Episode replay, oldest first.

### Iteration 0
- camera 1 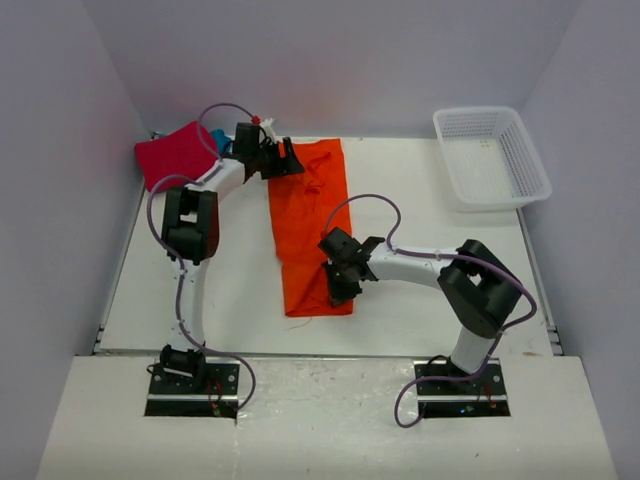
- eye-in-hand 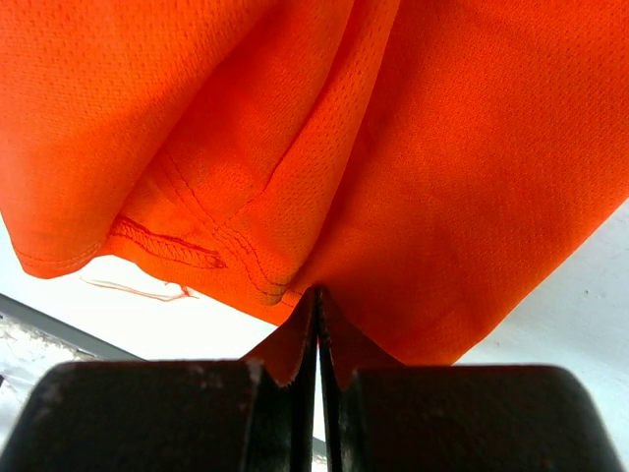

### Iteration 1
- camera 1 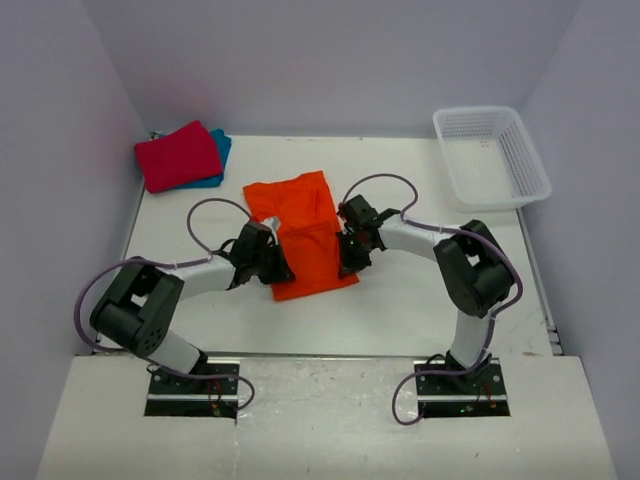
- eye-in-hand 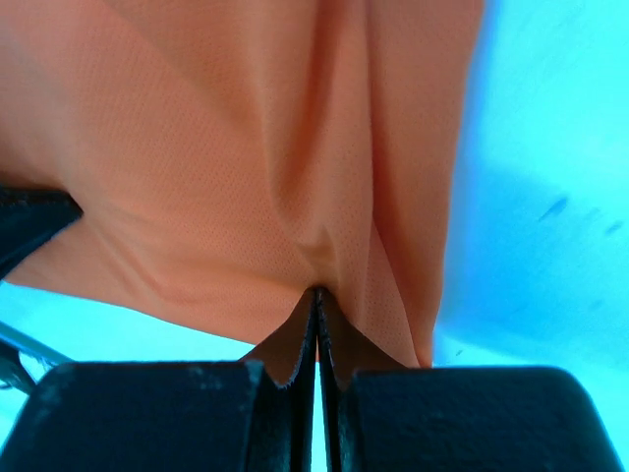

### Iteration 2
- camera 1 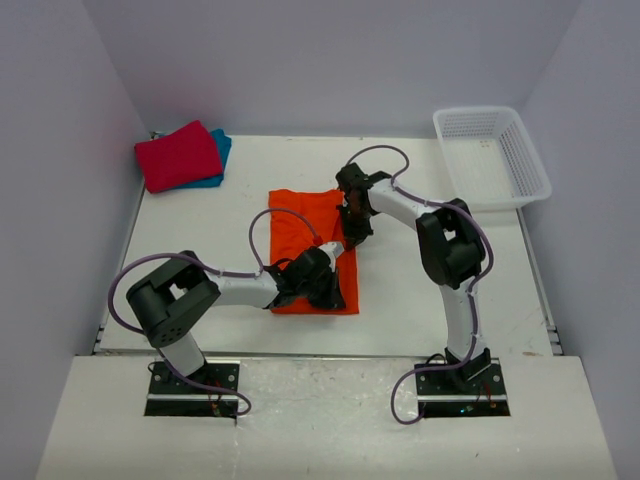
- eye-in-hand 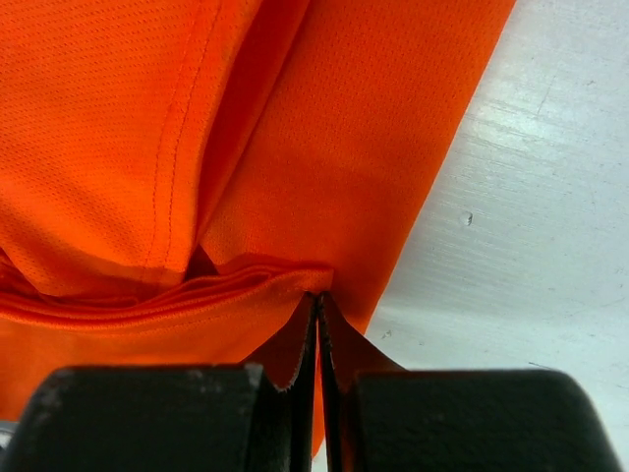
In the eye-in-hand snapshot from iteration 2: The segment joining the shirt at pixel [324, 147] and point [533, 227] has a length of 6.5 centimetres.
